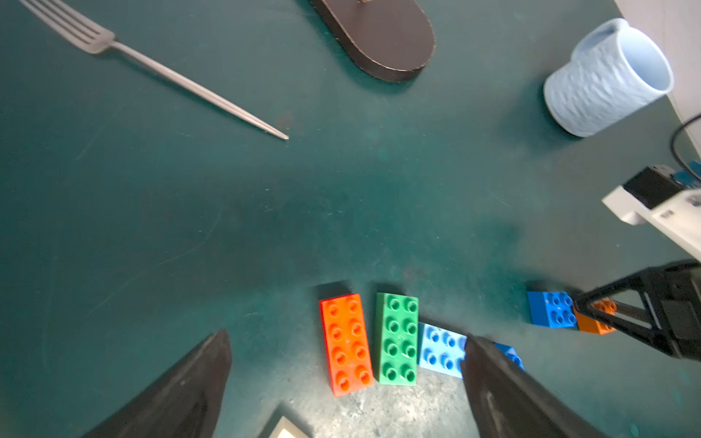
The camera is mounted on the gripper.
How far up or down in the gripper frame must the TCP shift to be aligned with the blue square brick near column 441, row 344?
9.8 cm down
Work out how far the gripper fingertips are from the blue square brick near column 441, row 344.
approximately 14.8 cm
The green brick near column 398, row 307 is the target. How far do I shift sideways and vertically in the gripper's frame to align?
4.2 cm right, 6.8 cm down
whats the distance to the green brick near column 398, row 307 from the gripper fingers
approximately 11.7 cm
